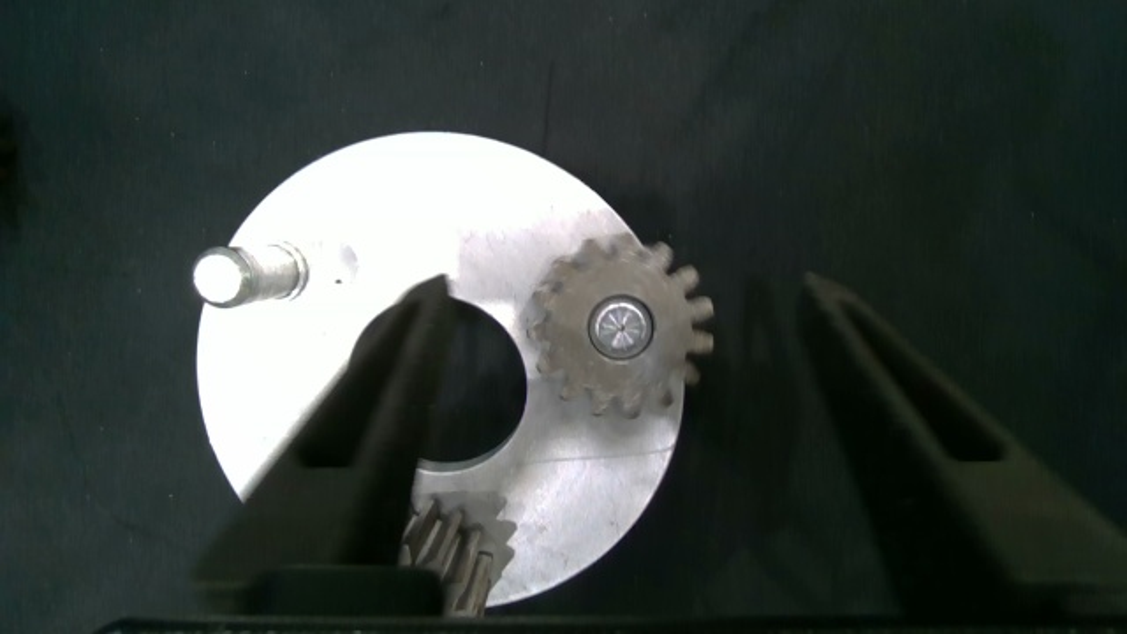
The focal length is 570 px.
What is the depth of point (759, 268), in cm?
16.1
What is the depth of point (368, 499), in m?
0.070
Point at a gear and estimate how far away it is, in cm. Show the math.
Pixel: (617, 335)
Opposite edges: (621, 235), (621, 409)
Apparent span = 409 - 235 = 174 px
True span ≈ 3.8 cm
Distance from the camera = focal length * true span / apparent span = 570 * 3.8 / 174 = 12.4 cm
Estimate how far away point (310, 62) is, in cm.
15.6
